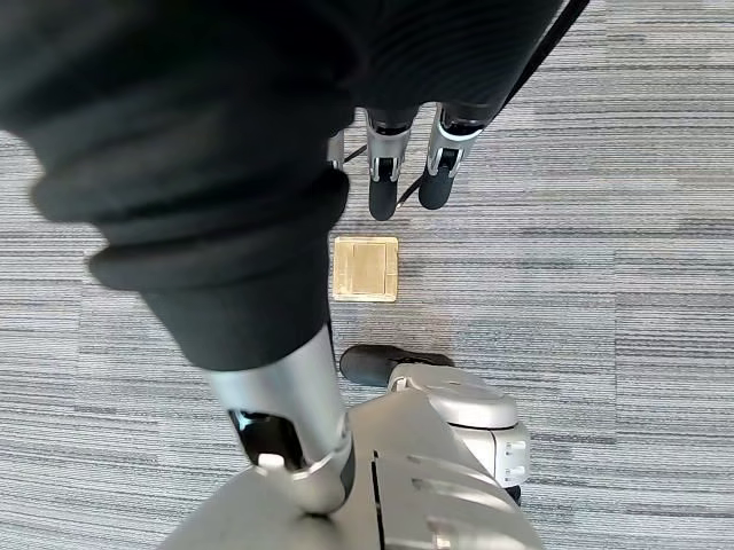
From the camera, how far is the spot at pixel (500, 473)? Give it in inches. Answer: About 12.5 in.
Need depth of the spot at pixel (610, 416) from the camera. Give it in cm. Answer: About 58.7 cm.
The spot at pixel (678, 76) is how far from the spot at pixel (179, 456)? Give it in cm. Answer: About 103.5 cm.
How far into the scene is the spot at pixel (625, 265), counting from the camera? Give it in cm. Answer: About 57.6 cm.
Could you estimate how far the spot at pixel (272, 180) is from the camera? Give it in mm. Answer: About 52 mm.
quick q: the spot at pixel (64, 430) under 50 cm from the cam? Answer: Nope.
